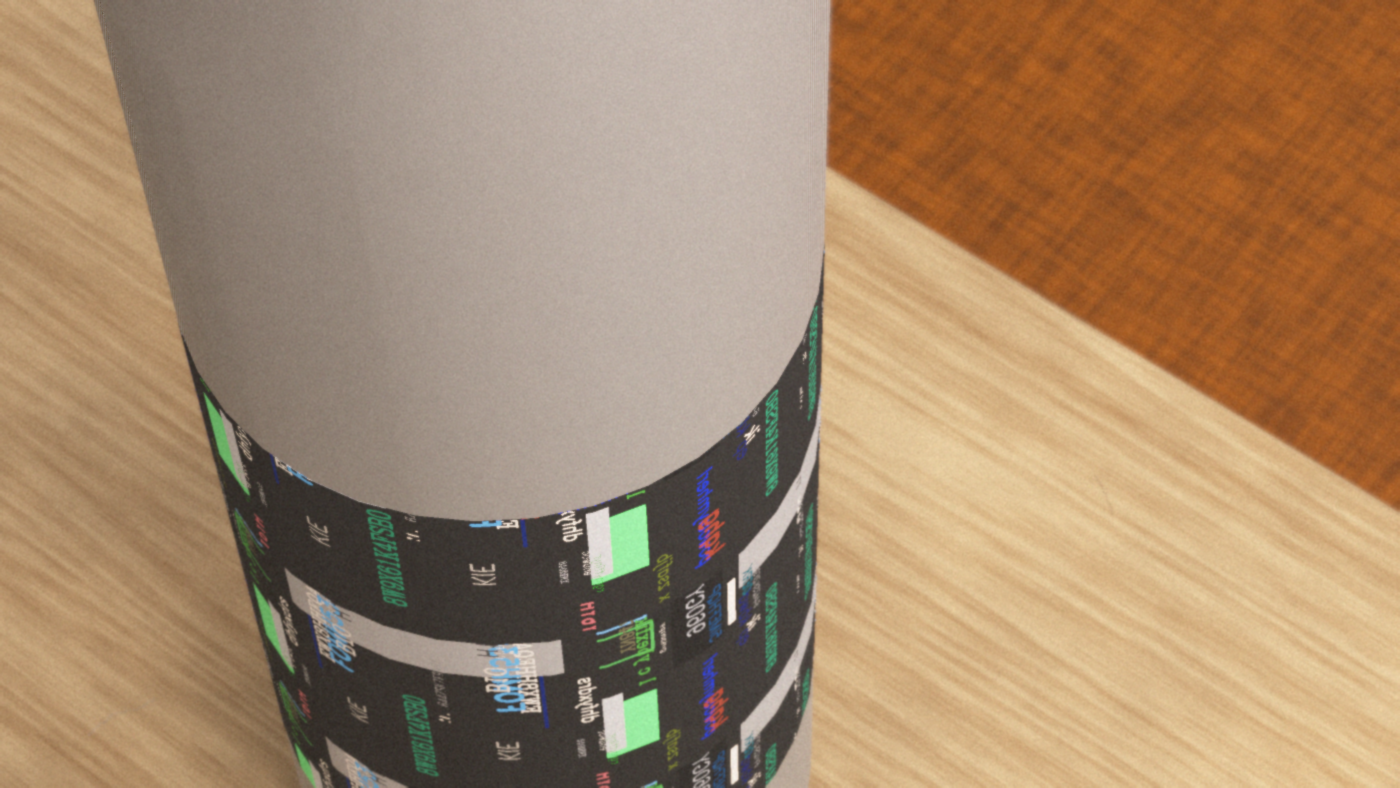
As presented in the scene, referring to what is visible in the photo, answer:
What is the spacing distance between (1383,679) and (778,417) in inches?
7.28

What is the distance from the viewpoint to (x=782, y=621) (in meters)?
0.496

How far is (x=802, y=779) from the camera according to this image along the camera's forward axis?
56.1cm

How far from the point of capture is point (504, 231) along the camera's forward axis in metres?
0.375

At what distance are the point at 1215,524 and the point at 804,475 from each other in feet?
0.501

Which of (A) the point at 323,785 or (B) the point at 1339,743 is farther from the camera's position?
(B) the point at 1339,743

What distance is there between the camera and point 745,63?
374 millimetres

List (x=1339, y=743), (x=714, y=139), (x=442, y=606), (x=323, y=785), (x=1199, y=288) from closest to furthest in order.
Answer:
(x=714, y=139), (x=442, y=606), (x=323, y=785), (x=1339, y=743), (x=1199, y=288)

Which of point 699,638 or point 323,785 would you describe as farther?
point 323,785

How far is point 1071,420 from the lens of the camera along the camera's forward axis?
24.29 inches

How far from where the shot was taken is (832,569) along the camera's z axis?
0.601 metres

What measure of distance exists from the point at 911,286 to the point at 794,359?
195mm

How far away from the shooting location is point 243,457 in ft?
1.454

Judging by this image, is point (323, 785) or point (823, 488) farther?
point (823, 488)

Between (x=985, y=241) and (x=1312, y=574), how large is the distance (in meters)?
0.790

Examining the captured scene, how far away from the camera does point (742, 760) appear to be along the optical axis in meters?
0.515

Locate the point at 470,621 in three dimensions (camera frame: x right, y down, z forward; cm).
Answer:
(-3.1, 3.1, 45.0)

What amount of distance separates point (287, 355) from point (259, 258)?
0.065 feet

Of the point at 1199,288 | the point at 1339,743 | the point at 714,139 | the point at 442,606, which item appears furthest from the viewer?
the point at 1199,288

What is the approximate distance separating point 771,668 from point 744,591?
0.110 feet

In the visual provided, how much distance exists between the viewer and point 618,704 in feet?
1.558

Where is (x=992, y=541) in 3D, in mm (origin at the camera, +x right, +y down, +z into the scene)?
(53, 27, 603)

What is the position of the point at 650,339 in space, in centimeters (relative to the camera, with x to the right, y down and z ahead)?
(-0.6, -0.7, 40.3)
